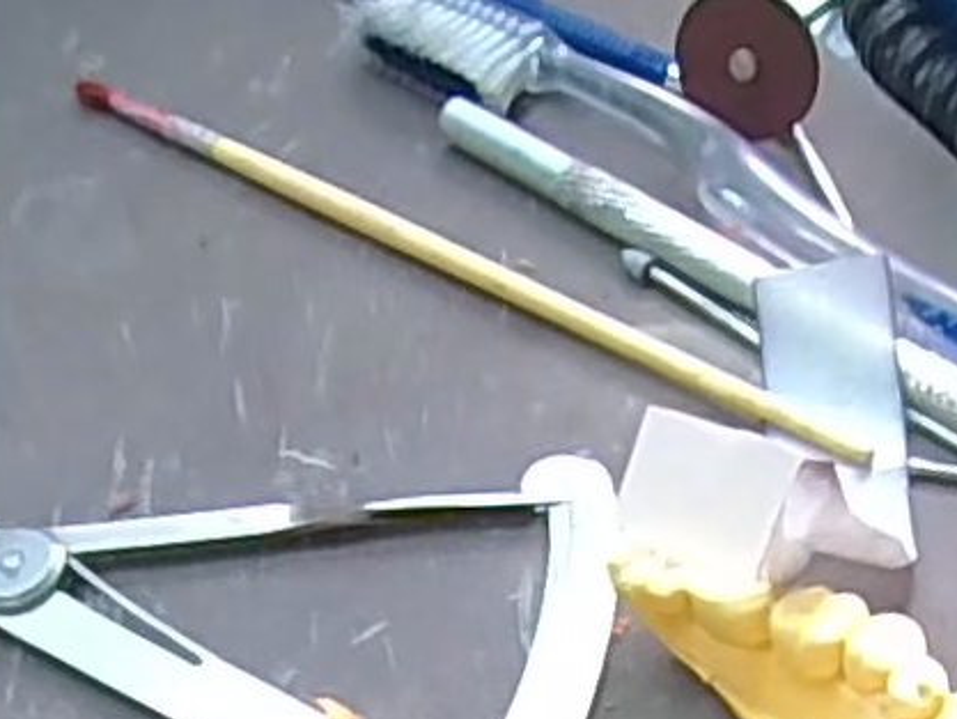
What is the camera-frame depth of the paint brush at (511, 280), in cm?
24.2
